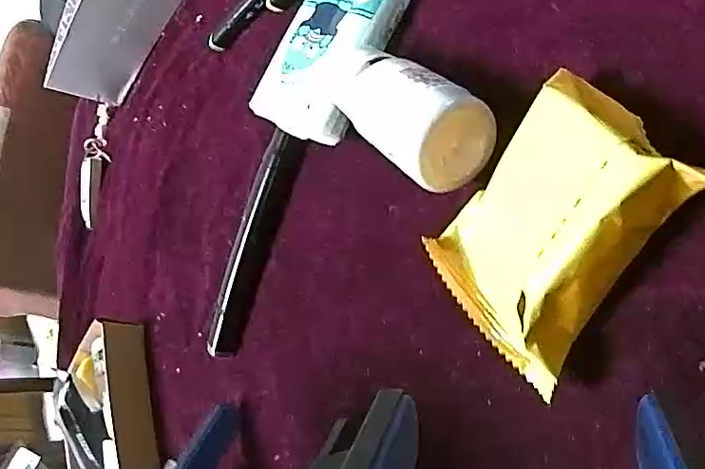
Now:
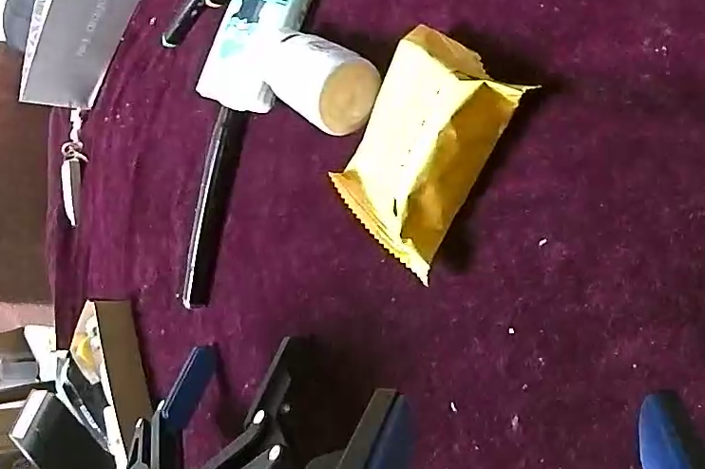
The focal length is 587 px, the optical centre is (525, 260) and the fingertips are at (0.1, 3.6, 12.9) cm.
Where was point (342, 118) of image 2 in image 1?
[445, 170]
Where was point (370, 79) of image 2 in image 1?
[484, 126]
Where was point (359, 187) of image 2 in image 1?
[460, 260]
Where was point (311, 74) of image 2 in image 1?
[409, 112]
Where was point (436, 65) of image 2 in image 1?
[602, 130]
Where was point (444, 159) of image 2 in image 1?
[599, 250]
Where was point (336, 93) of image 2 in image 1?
[442, 140]
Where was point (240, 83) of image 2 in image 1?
[306, 105]
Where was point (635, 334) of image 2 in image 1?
out of view
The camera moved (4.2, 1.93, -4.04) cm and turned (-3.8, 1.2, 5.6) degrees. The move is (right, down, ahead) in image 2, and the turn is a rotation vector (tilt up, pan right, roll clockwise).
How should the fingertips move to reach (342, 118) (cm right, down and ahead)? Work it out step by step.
In image 1: (445, 170)
Lens distortion: too large to triangulate
Estimated depth ≈ 22.9 cm
Right of the camera ≈ -7.6 cm
Down from the camera ≈ -5.9 cm
Offset = (right, down, depth) - fingertips = (-7.6, -5.9, 22.9) - (0.1, 3.6, 12.9) = (-7.7, -9.5, 10.0) cm
Between the fingers? no
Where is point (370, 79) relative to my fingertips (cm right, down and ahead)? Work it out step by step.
In image 1: (484, 126)
Lens distortion: too large to triangulate
Estimated depth ≈ 22.7 cm
Right of the camera ≈ -6.4 cm
Down from the camera ≈ -7.5 cm
Offset = (right, down, depth) - fingertips = (-6.4, -7.5, 22.7) - (0.1, 3.6, 12.9) = (-6.5, -11.1, 9.8) cm
Between the fingers? no
